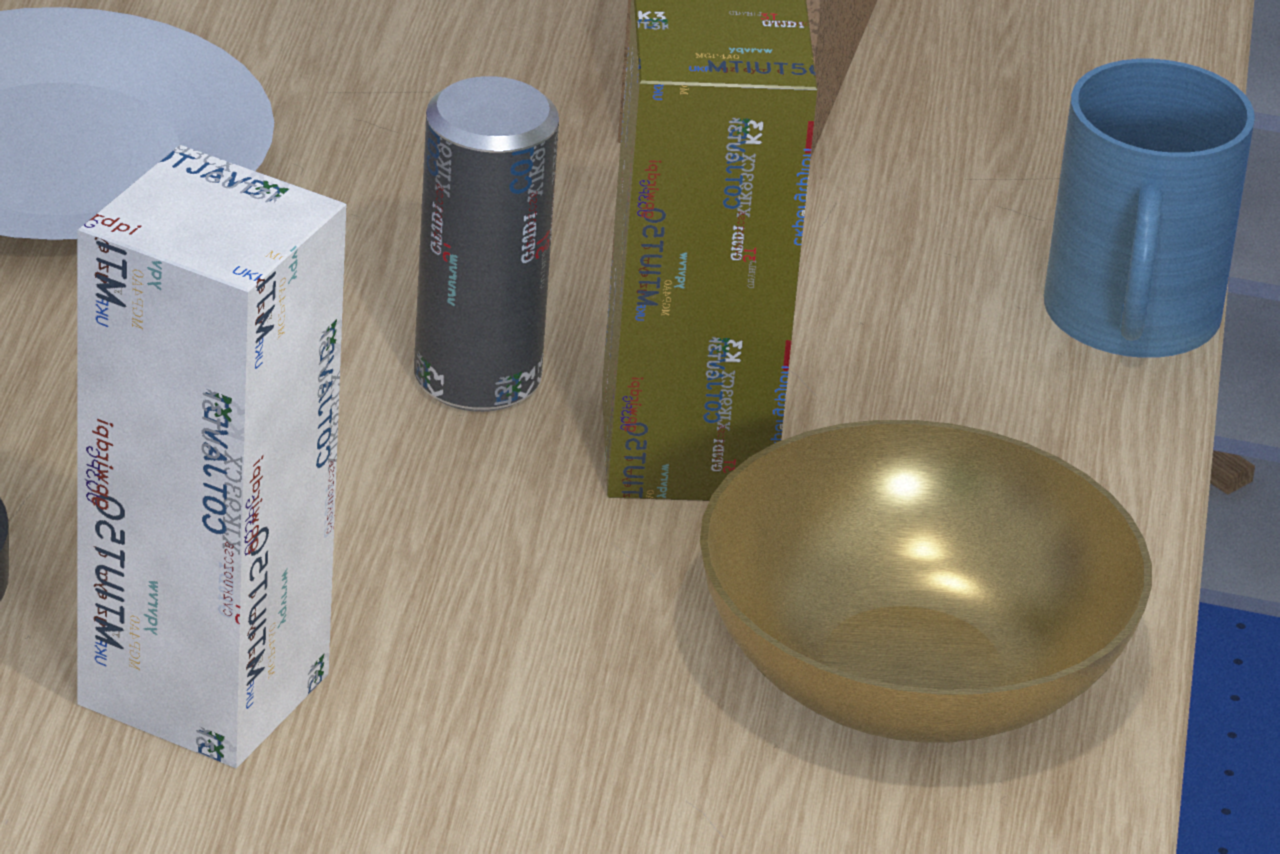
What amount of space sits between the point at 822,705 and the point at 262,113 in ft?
1.562

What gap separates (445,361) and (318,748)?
22.6 centimetres

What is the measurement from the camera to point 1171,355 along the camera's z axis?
2.098 m

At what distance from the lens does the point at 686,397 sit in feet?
6.432

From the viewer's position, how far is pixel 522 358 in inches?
79.49

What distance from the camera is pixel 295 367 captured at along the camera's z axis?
5.794ft

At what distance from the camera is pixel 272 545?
70.80 inches

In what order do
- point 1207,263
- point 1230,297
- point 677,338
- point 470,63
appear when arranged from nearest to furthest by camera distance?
1. point 677,338
2. point 1207,263
3. point 470,63
4. point 1230,297

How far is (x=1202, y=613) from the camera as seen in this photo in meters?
3.467

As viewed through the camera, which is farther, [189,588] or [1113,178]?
[1113,178]

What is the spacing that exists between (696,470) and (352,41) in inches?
14.70

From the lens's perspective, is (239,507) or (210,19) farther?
(210,19)

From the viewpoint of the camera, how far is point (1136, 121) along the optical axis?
211.3 cm

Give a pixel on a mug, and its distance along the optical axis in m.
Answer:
(1147, 207), 2.030 m

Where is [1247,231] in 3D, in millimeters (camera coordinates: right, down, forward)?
(414, -133, 3368)

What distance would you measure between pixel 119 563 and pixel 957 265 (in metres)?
0.483

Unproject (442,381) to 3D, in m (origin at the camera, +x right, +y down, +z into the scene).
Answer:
(-0.081, -0.019, 2.022)

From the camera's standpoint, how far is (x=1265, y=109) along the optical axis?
3.249 meters
